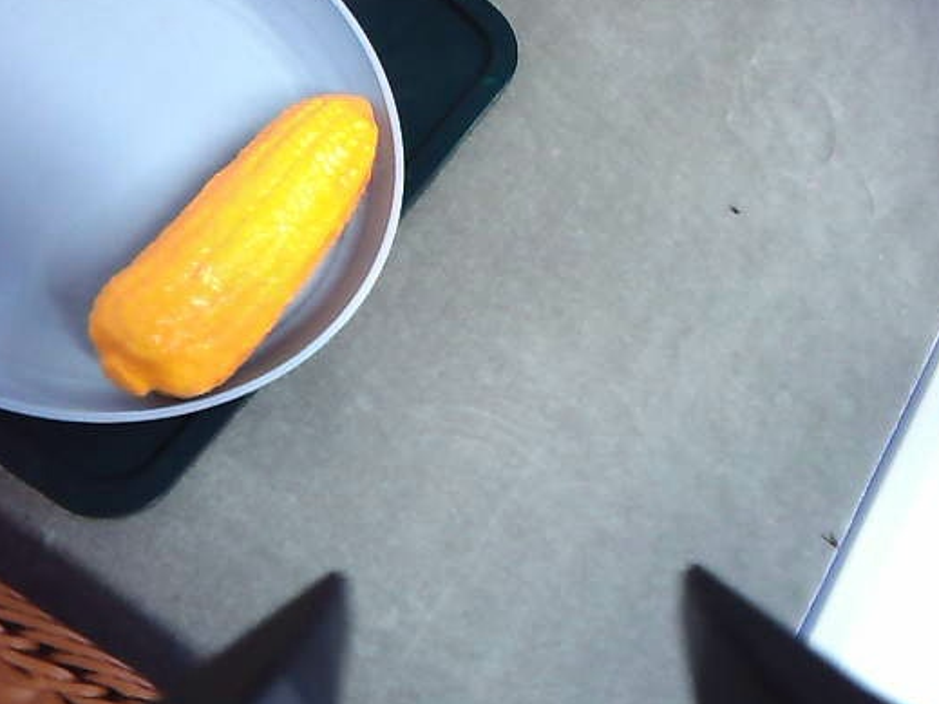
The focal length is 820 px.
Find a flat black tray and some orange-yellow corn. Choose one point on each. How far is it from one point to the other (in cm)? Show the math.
Flat black tray: at (449, 31), depth ≈ 36.5 cm
Orange-yellow corn: at (234, 247), depth ≈ 26.9 cm
Gap across the image ≈ 12.9 cm
Depth gap = 36.5 − 26.9 = 9.6 cm
Distance = √(gap across the image² + depth gap²) = √(12.9² + 9.6²) = 16.1 cm
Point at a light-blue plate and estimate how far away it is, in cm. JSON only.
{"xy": [69, 104], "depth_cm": 31.0}
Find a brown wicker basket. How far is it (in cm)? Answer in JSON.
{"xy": [4, 681], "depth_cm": 22.8}
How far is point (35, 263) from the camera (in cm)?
29.4
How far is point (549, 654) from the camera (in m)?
0.331
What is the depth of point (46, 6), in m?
0.313
